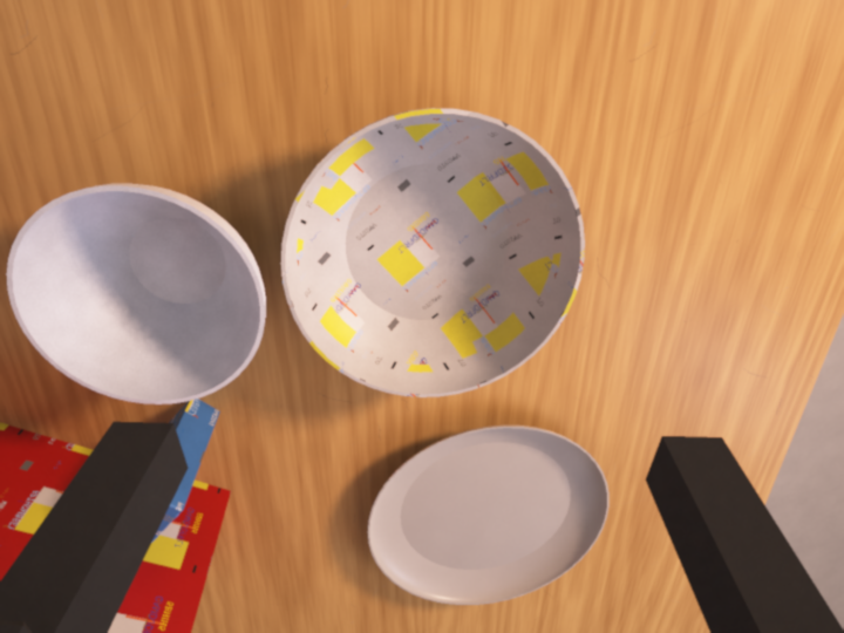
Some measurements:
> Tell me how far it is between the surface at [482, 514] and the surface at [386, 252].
213 millimeters.
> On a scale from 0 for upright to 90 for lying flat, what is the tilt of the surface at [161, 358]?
26 deg.
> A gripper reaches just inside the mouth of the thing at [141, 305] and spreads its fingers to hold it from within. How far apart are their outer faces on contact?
99 millimeters.
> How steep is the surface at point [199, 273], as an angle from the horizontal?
0 deg.
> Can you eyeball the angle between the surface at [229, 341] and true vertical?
26 deg.
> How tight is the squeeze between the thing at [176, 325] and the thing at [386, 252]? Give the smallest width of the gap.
9 millimeters.
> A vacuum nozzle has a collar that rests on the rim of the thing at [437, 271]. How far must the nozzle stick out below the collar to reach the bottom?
35 millimeters.
